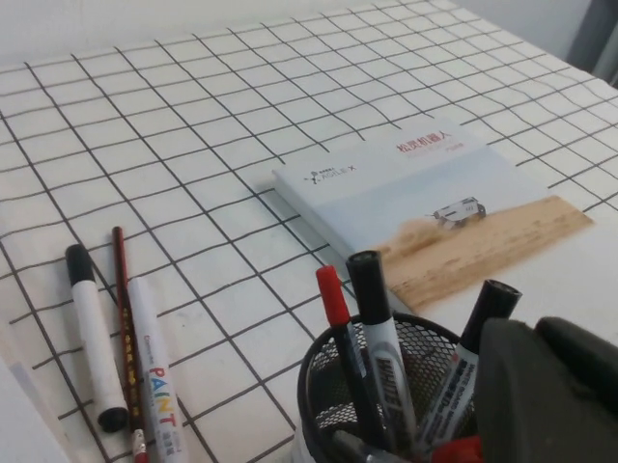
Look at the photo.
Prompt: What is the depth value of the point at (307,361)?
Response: 25.2 centimetres

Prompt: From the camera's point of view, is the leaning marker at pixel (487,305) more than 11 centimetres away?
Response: yes

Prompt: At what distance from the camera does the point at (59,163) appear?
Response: 49.0 centimetres

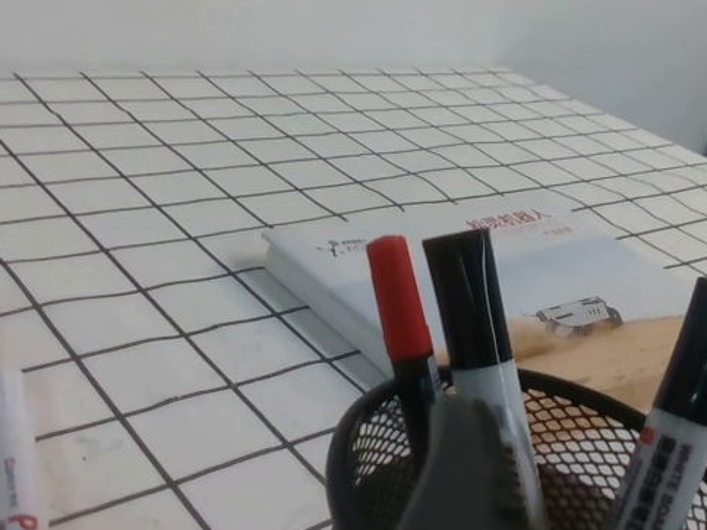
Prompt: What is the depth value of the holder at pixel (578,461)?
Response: 21.2 centimetres

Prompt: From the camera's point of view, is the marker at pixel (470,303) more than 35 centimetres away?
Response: no

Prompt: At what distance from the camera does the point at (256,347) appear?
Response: 37.8 centimetres

